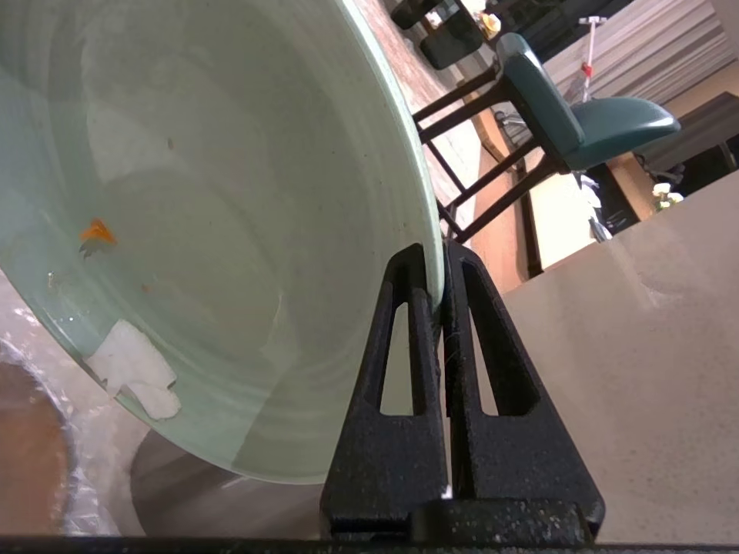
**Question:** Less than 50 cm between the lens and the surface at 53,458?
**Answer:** yes

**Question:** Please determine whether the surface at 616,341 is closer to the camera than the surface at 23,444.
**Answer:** no

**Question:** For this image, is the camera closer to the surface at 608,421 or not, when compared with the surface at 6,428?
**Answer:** no

